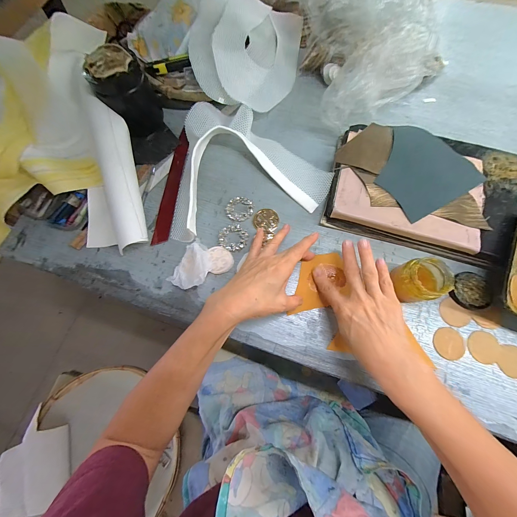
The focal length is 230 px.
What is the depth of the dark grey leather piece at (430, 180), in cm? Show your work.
Edges: (392, 127), (456, 199)
Real span ~ 16.1 cm
Apparent span = sqrt((456 - 392)**2 + (199 - 127)**2) = 96 px
Distance = focal length * real span / apparent span = 230 * 16.1 / 96 = 38.6 cm
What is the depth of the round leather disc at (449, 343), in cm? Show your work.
Edges: (449, 327), (449, 360)
Real span ~ 5.0 cm
Apparent span = 360 - 327 = 33 px
Distance = focal length * real span / apparent span = 230 * 5.0 / 33 = 34.8 cm
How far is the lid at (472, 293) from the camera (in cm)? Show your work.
Edges: (448, 293), (490, 294)
Real span ~ 6.5 cm
Apparent span = sqrt((490 - 448)**2 + (294 - 293)**2) = 42 px
Distance = focal length * real span / apparent span = 230 * 6.5 / 42 = 35.6 cm
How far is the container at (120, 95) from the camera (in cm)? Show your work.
Edges: (97, 47), (148, 137)
Real span ~ 18.8 cm
Apparent span = sqrt((148 - 97)**2 + (137 - 47)**2) = 103 px
Distance = focal length * real span / apparent span = 230 * 18.8 / 103 = 42.0 cm
